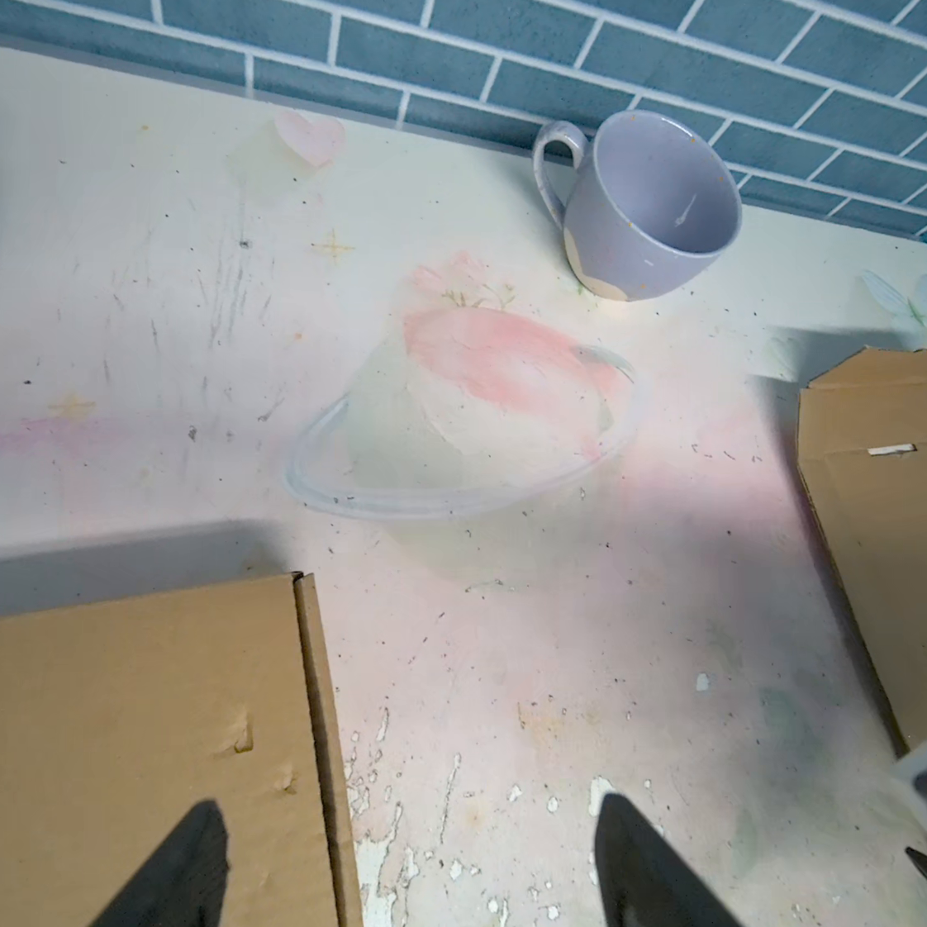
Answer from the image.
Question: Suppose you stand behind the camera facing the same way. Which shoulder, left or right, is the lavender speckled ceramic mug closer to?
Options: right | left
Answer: right

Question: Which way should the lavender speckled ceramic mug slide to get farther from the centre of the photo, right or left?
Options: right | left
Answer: right

